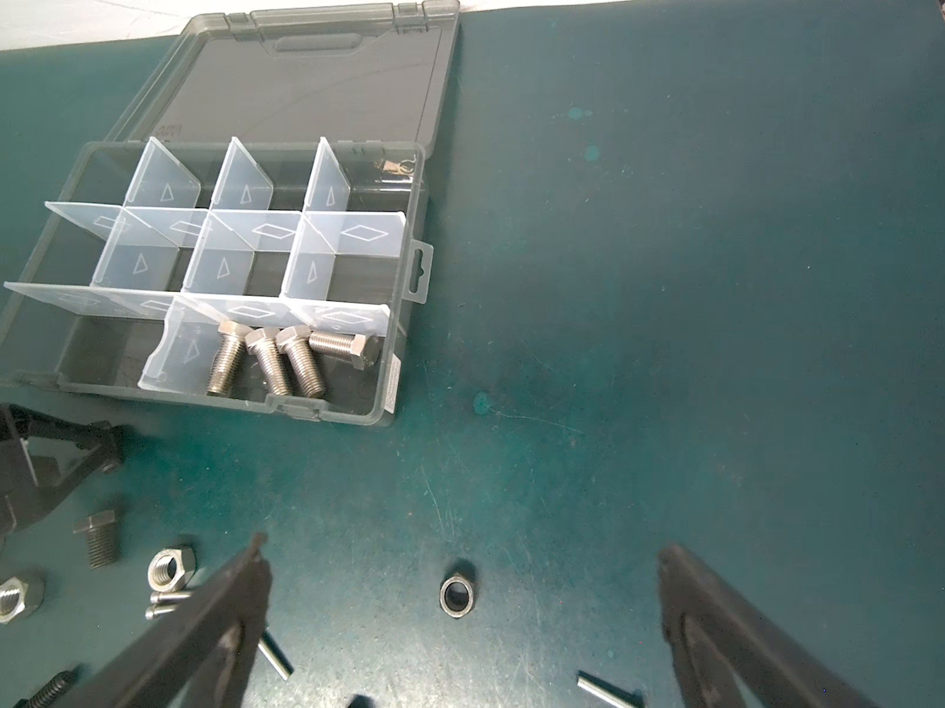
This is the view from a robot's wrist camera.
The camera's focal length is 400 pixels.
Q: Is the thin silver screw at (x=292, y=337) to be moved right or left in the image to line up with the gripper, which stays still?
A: right
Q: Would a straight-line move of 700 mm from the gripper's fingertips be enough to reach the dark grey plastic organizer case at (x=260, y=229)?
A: yep
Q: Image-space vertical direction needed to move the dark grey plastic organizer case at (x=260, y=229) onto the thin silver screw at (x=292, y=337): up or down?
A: down
